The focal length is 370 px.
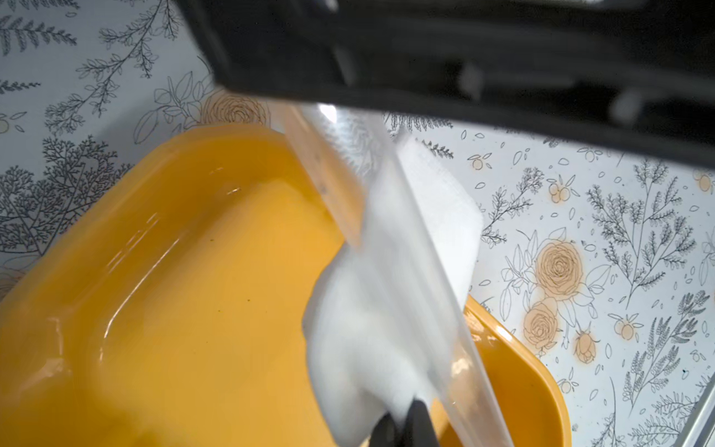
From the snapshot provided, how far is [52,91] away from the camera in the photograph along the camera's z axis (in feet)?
0.73

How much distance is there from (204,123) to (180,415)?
0.504ft

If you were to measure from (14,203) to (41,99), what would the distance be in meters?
0.05

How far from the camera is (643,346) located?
0.26m

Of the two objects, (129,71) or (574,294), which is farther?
(574,294)

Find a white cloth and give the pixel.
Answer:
[378, 325]

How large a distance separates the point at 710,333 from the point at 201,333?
1.220 feet

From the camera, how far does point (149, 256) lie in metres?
0.21

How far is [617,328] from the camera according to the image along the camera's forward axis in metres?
0.26

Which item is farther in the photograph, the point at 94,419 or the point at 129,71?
the point at 129,71

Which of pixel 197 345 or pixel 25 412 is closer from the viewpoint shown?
pixel 25 412

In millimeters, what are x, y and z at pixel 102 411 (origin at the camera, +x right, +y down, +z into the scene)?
(-123, 85, 201)

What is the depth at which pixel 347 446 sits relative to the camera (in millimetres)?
95

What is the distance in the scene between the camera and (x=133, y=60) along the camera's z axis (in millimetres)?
227

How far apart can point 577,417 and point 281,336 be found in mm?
211

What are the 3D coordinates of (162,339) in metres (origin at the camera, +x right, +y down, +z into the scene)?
(-0.104, 0.058, 0.218)

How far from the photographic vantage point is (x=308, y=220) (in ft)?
0.76

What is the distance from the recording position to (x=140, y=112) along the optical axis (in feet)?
0.74
